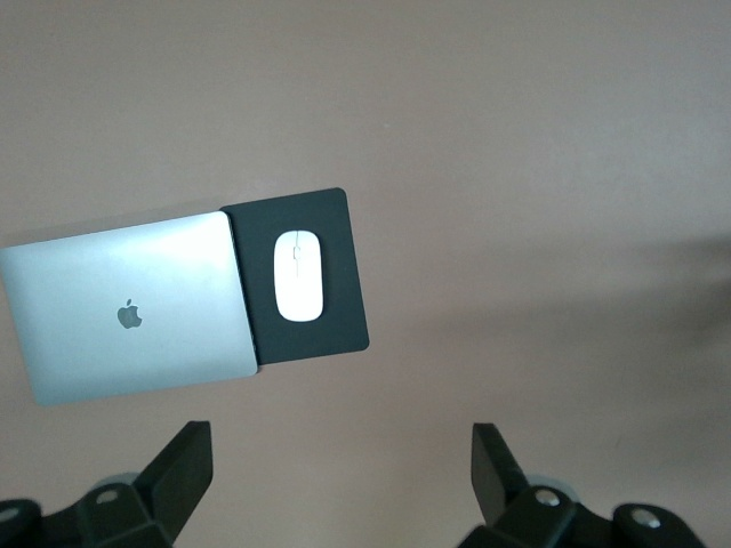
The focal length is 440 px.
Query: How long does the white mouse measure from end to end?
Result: Roughly 112 mm at its longest.
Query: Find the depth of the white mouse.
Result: Roughly 541 mm.
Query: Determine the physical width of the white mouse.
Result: roughly 58 mm
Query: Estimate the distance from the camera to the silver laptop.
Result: 558 mm from the camera.
